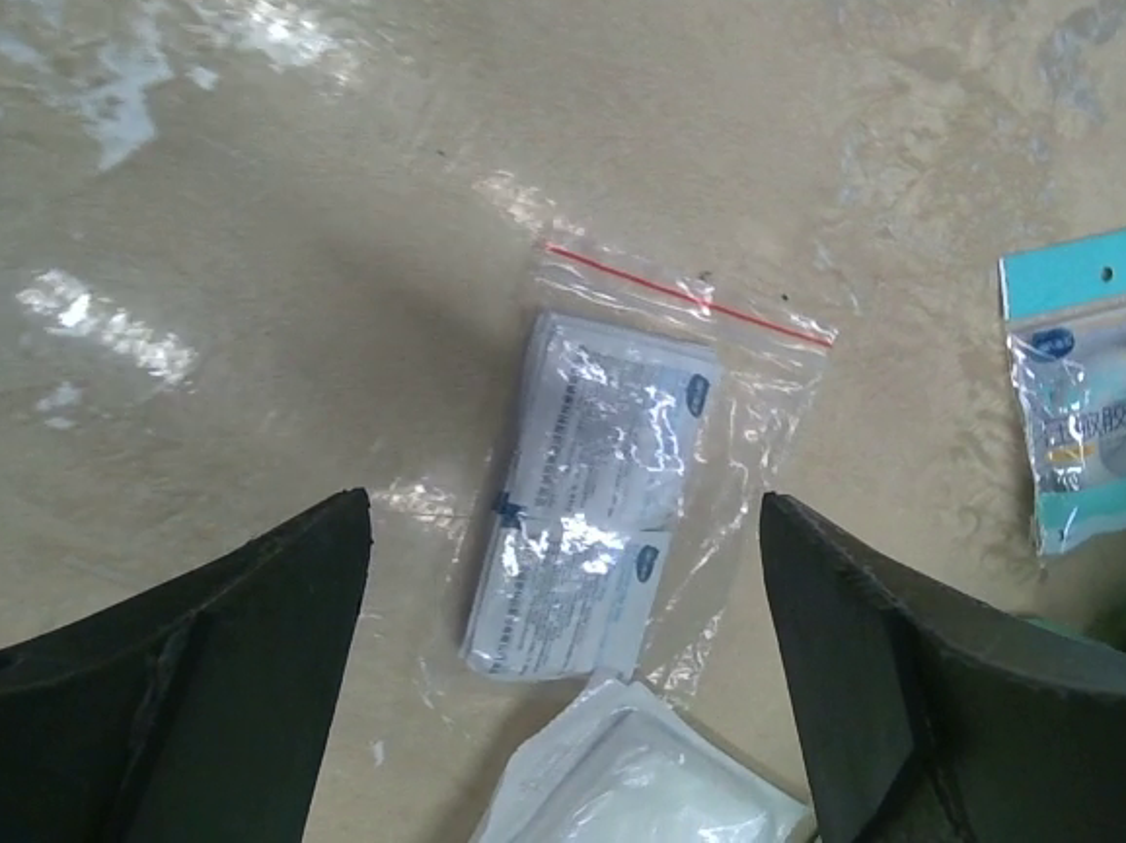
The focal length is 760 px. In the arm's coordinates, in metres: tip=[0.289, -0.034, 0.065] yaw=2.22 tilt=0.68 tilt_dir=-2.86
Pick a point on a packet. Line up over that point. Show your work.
Packet: pixel (1101, 308)
Where the gripper would land: (519, 443)
Gap right in the image ≈ 0.190 m
Gap up in the image ≈ 0.029 m
Image right, in the arm's axes = (cos(yaw), sin(yaw)) = (cos(2.22), sin(2.22)) = (-0.605, 0.797)
Image up, in the arm's axes = (-sin(yaw), cos(yaw)) = (-0.797, -0.605)
Move = gap right * image right + gap up * image up = 0.190 * (-0.605, 0.797) + 0.029 * (-0.797, -0.605) = (-0.138, 0.134) m
Goal = tip + move = (0.289, -0.034) + (-0.138, 0.134) = (0.151, 0.100) m
Length of the move = sqrt((-0.138)^2 + 0.134^2) = 0.192 m
Lined up to begin with (within 0.02 m)? 0.192 >= 0.02, so no
